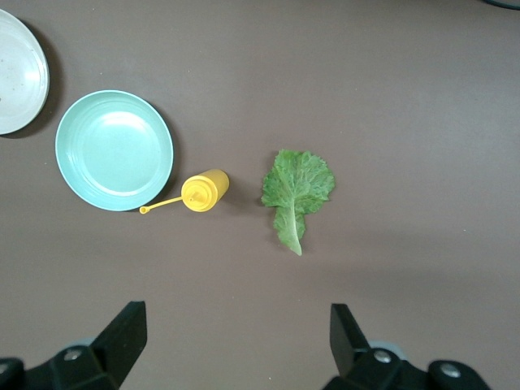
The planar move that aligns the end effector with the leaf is 75 mm to the right and 40 mm up.
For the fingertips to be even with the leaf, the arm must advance 364 mm.
